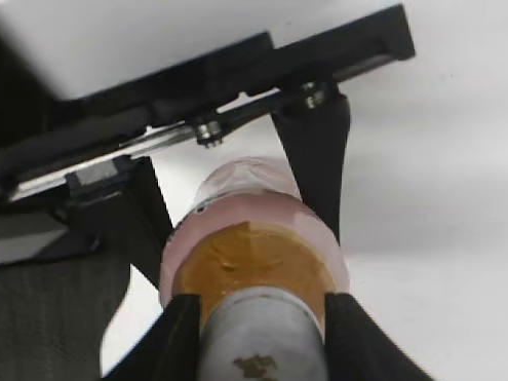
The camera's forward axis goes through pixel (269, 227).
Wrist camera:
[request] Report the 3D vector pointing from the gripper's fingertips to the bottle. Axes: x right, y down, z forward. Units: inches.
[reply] (0.0, -0.6, 0.9)
